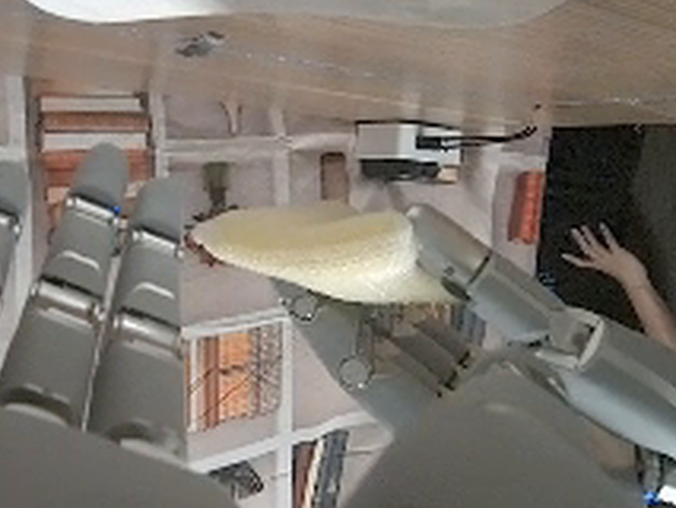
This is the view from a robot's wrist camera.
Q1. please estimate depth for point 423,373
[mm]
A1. 317mm.

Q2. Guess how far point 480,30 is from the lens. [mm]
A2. 446mm.

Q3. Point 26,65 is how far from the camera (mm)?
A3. 559mm.

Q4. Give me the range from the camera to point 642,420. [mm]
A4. 284mm.

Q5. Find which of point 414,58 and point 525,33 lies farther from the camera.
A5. Point 414,58.

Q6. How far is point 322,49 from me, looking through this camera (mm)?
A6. 493mm.

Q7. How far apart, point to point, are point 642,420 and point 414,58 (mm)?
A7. 310mm.

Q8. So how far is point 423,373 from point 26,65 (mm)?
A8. 429mm.

